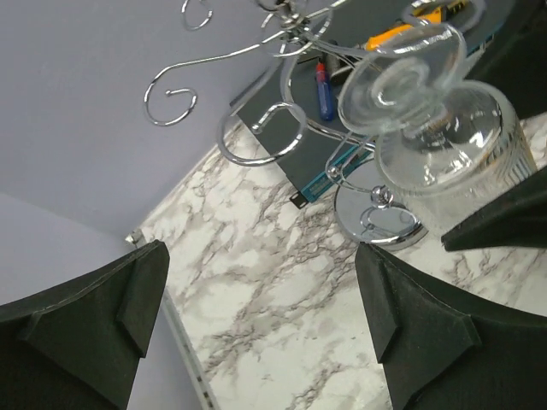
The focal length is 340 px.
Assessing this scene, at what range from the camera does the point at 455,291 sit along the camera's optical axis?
0.09 m

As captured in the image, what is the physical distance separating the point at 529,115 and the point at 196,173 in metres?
0.61

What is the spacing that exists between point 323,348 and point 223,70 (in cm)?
52.2

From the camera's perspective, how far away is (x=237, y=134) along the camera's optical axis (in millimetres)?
707

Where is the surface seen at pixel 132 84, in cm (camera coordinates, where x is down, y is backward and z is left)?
(-21.5, -57.2, 24.8)

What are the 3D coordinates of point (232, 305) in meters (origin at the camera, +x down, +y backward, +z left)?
(0.157, -0.545, 0.072)

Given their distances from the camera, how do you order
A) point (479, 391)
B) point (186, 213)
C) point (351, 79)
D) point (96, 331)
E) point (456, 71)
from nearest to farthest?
point (479, 391)
point (96, 331)
point (456, 71)
point (351, 79)
point (186, 213)

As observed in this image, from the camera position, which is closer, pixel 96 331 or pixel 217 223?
pixel 96 331

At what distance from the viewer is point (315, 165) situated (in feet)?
1.72

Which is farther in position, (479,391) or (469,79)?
(469,79)

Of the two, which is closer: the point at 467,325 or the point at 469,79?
the point at 467,325

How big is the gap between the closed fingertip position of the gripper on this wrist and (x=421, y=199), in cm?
8.6

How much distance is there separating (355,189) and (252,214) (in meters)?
0.19

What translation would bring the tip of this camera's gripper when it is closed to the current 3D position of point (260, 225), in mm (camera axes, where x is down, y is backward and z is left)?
(9, -435, 21)

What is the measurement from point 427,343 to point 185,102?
25.37 inches

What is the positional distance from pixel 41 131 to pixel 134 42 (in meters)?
0.21

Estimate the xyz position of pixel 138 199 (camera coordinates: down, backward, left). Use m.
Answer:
(-0.021, -0.717, 0.295)

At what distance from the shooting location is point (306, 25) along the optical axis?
0.23 meters

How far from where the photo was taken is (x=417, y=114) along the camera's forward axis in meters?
0.14

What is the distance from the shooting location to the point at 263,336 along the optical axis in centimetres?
49.8

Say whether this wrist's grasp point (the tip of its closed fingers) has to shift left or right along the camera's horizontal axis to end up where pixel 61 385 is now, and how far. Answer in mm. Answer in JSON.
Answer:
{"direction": "left", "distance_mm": 44}

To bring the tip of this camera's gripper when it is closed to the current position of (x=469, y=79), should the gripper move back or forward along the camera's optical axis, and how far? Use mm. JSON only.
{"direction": "forward", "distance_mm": 36}

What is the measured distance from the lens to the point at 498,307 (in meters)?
0.08

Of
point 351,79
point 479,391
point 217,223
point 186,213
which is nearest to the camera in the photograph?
point 479,391

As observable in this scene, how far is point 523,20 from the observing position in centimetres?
16.0

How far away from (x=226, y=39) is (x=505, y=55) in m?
0.54

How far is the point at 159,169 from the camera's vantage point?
27.60 inches
